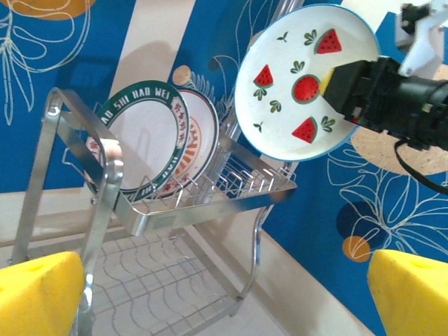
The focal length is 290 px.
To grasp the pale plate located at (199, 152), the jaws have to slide left.
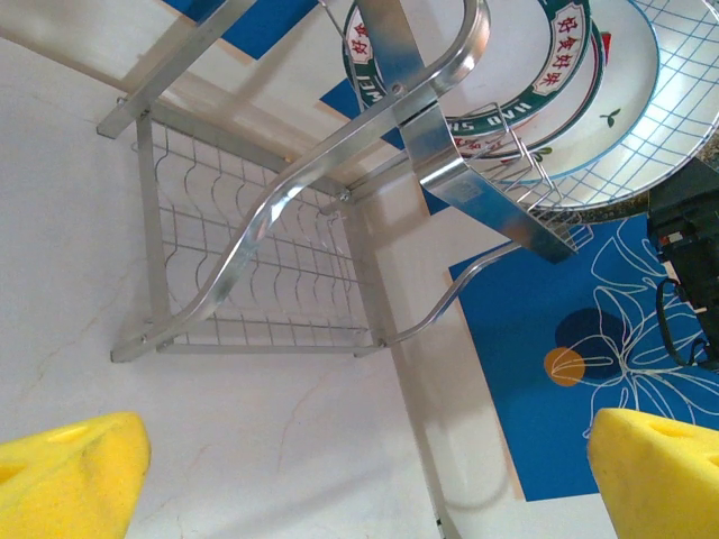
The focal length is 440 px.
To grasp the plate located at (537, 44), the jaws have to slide right.
